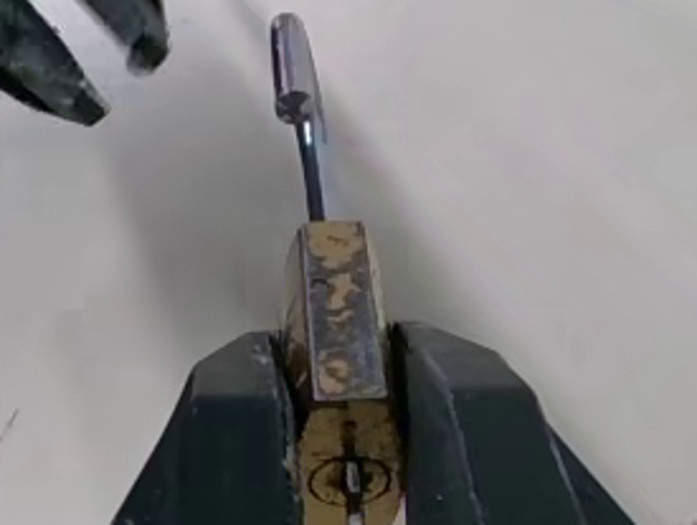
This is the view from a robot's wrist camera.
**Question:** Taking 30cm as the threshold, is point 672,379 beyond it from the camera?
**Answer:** No

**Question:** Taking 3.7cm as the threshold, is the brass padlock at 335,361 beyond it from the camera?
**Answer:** Yes

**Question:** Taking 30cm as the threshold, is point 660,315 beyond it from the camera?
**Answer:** No

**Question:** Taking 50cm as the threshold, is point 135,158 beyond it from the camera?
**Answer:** No

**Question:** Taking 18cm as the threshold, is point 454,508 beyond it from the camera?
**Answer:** No

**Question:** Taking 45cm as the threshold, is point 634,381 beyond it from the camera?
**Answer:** No

